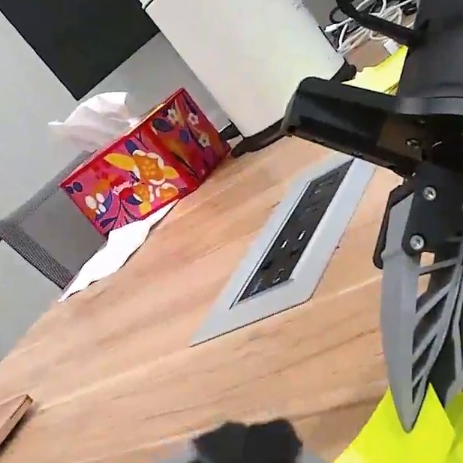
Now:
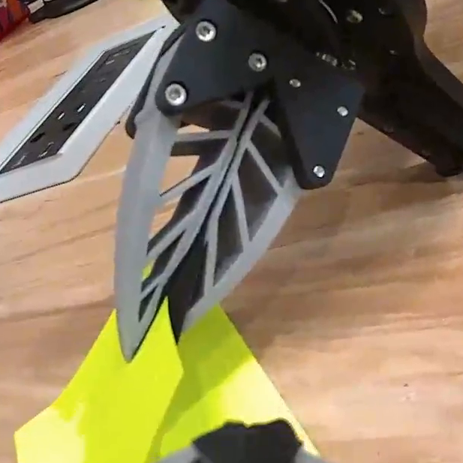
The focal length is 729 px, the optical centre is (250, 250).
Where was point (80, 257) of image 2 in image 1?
[330, 366]
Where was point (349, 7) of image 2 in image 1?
out of view
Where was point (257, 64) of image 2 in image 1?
out of view
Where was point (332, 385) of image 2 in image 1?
out of view
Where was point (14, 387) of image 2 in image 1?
out of view
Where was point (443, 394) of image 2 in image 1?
out of view
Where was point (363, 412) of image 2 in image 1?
out of view
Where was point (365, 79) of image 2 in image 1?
out of view
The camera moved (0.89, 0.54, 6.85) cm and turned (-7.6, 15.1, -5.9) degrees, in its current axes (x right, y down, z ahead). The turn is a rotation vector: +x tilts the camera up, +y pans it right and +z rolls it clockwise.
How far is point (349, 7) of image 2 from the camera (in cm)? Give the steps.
Same point in image 1: out of view, so can't triangulate
Depth by eye ≈ 19.1 cm
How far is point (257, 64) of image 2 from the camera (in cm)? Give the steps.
Same point in image 1: out of view, so can't triangulate
Depth by eye ≈ 19.5 cm
